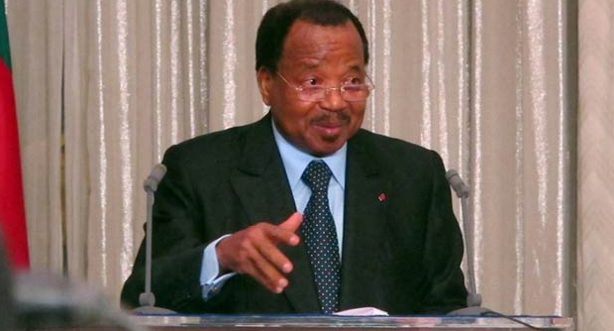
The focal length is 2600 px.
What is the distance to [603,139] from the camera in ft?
29.9

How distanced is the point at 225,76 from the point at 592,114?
1.31 meters

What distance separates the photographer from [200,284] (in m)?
5.98

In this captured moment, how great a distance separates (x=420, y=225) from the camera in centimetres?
683

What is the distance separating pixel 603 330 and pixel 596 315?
0.19ft

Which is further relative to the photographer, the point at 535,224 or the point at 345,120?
the point at 535,224

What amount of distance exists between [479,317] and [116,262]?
15.4ft

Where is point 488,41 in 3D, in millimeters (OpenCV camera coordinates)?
(663, -454, 9485)

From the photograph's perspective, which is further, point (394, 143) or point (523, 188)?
point (523, 188)

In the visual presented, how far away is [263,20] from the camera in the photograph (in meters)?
7.09

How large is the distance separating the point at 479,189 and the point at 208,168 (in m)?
2.84

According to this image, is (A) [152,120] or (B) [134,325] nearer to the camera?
(B) [134,325]

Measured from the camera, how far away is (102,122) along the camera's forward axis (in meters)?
9.33

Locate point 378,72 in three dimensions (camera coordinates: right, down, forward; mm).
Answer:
(259, -334, 9375)

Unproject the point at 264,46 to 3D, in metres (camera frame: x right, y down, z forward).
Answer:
(-0.11, -0.33, 7.08)

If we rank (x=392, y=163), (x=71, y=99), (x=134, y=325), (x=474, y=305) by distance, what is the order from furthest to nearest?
(x=71, y=99) > (x=392, y=163) > (x=474, y=305) > (x=134, y=325)

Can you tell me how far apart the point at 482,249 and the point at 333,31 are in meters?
2.79

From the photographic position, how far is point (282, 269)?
5184 mm

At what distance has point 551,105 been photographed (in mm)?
9391

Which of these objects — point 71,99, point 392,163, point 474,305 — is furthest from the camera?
point 71,99

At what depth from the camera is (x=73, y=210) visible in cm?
937

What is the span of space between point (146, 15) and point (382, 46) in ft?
2.83

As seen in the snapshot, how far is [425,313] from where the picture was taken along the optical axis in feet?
21.6
